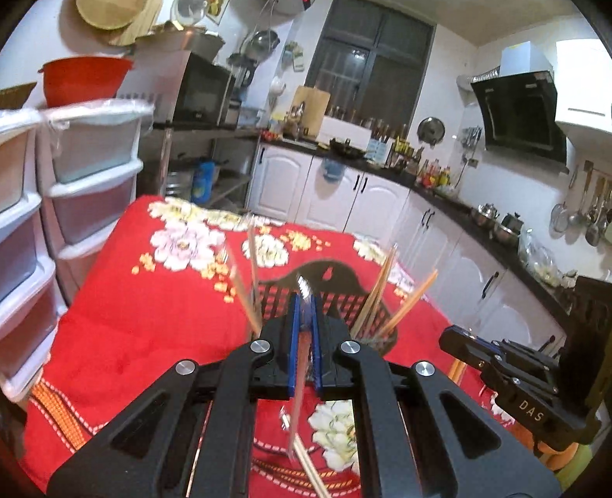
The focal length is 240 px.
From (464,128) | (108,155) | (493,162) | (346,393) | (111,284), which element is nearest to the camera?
(346,393)

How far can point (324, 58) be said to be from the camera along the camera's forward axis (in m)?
1.883

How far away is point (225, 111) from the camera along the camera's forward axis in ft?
3.160

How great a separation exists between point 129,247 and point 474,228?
1.284 m

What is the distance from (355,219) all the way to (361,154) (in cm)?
52.5

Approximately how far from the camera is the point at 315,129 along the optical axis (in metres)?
2.054

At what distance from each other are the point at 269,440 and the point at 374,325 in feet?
0.662

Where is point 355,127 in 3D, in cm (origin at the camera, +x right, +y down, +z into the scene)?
(47.7, -115.0, 204.6)

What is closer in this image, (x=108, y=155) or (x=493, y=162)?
(x=108, y=155)

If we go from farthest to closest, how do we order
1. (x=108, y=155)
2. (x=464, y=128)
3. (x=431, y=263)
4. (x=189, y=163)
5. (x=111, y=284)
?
(x=464, y=128)
(x=431, y=263)
(x=189, y=163)
(x=108, y=155)
(x=111, y=284)

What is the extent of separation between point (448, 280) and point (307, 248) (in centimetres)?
87.7

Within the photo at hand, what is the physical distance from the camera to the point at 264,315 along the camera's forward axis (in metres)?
0.294

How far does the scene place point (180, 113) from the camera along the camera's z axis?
0.621 metres

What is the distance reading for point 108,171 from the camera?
1.422ft

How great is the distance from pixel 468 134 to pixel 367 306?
2.342 metres

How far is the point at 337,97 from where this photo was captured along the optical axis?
204.7 centimetres

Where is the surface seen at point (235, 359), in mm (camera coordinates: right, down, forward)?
(-23, 36, 71)

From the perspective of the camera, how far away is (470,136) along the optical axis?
1.683 m

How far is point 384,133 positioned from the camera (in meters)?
2.056

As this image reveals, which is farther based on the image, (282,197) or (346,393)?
(282,197)

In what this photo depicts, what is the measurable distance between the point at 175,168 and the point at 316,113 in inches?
64.74

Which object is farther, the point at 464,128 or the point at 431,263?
the point at 464,128

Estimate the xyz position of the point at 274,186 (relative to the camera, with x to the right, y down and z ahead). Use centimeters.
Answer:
(-24.1, -48.7, 181.1)
